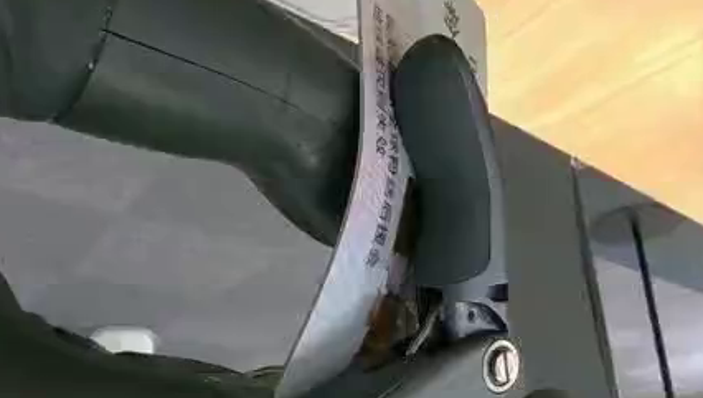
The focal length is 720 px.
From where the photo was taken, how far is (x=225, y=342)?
113.24 inches

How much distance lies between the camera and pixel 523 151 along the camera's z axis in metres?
1.290

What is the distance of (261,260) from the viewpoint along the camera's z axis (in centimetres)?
226.1

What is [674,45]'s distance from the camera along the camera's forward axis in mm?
290

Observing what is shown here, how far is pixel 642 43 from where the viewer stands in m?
0.288

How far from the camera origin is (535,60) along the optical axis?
0.293 meters

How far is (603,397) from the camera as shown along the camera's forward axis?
43.46 inches

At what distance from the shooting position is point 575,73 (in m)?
0.302

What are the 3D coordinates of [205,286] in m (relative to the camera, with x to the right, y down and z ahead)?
(-0.467, 0.288, 2.376)

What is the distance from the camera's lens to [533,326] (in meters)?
1.089
